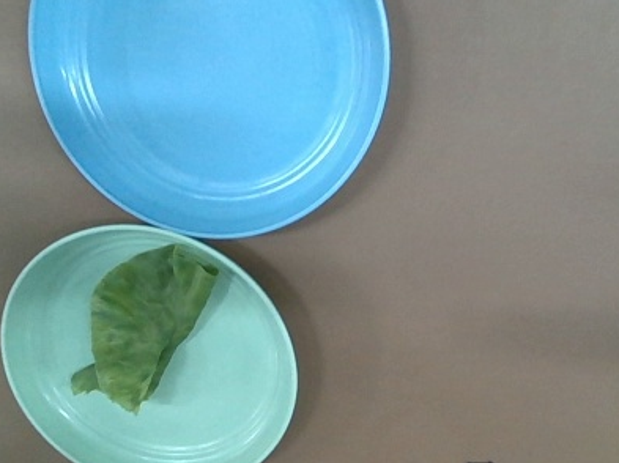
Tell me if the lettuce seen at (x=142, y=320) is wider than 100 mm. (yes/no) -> no
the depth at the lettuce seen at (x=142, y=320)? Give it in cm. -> 38.5 cm
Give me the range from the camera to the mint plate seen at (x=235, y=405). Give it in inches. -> 16.3 in
